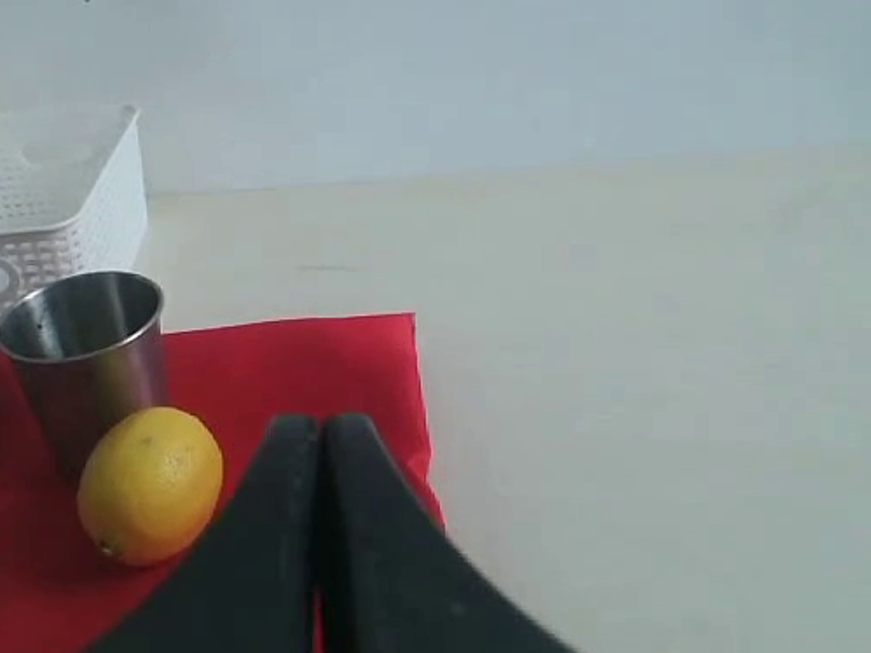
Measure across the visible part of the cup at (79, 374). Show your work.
Physical size: about 6.4 cm
Edges: (28, 400), (159, 334)
Apparent size = sqrt((159 - 28)^2 + (400 - 334)^2) = 147 px
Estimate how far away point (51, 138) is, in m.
0.669
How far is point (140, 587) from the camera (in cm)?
35.3
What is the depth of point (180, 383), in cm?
45.7
